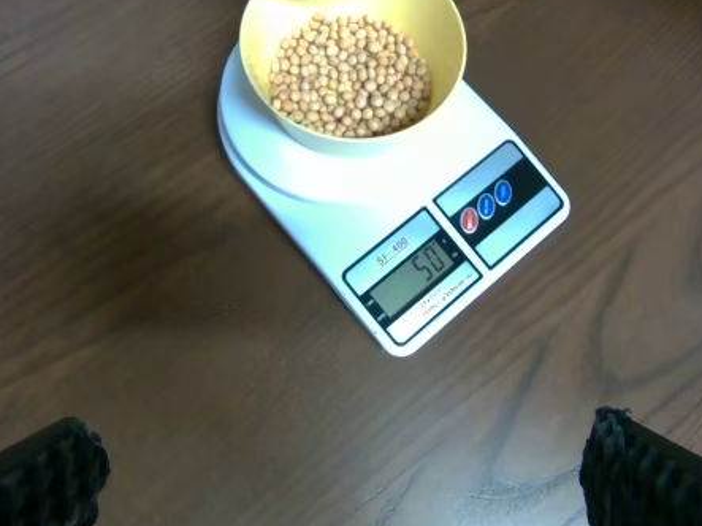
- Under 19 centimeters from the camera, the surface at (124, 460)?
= Nope
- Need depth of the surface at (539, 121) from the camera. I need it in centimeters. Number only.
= 35.6
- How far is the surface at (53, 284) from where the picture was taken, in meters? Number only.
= 0.311
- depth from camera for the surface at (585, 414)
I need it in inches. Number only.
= 12.0
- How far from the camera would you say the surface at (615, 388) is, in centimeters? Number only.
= 31.1
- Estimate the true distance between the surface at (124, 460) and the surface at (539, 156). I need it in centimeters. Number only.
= 32.0
